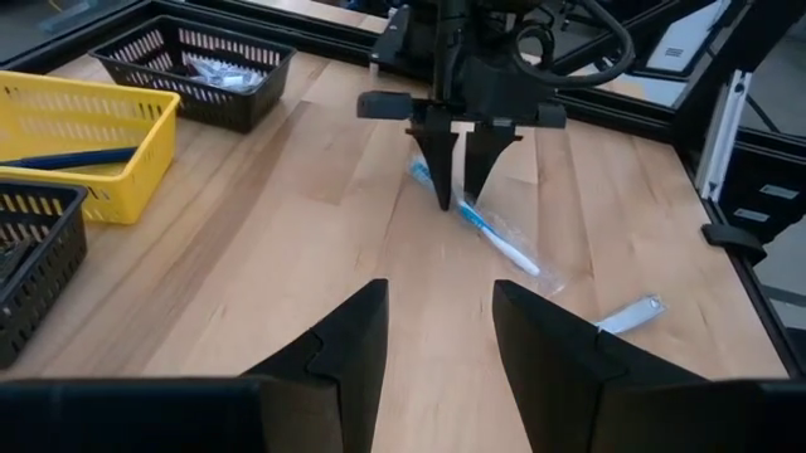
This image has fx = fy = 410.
On the wrist camera, does the arm need to shift up or down to be pointed dead at the black slotted bin at 132,68?
up
Please find the distance between the toothbrush at 482,227 and the gripper's fingertips. A rough figure will do.
26 centimeters
Estimate how much forward motion is left before the fingertips draw level with the black slotted bin at 132,68. A rough figure will do.
30 centimeters
How far do I need to slide sideways to line up with the black slotted bin at 132,68? A rough figure will do.
left 26 centimeters
